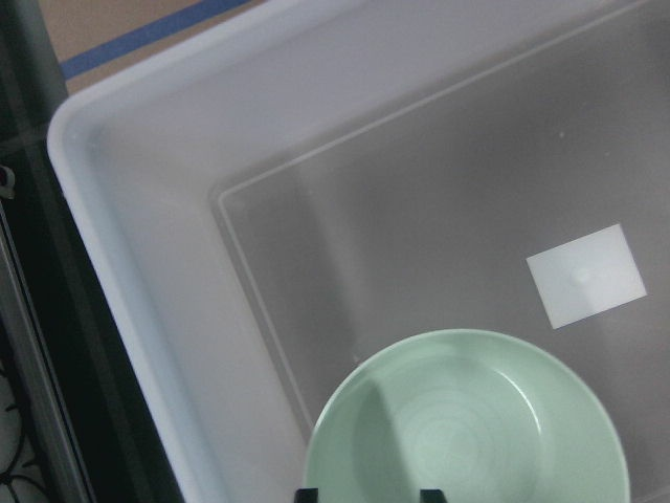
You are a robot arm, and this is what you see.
1. What is the depth value of pixel (481, 167)?
A) 14.9 cm
B) 34.9 cm
C) 9.8 cm
D) 22.8 cm
D
2. Please determine how far apart pixel (385, 114) and pixel (203, 155) are.
A) 8.7 cm
B) 3.5 cm
C) 5.5 cm
A
3. Work out how far pixel (385, 114) is from the camera's viewpoint.
A) 23.3 cm
B) 42.3 cm
C) 77.1 cm
D) 140.3 cm
A
4. How far is pixel (565, 66) from me, looking through this camera?
A) 22.6 cm
B) 11.1 cm
A
5. How far from the camera would you say pixel (520, 206) is?
A) 38.9 cm
B) 22.6 cm
C) 67.0 cm
B
6. i need the depth for pixel (203, 155)
A) 22.2 cm
B) 11.4 cm
C) 3.0 cm
D) 5.9 cm
A
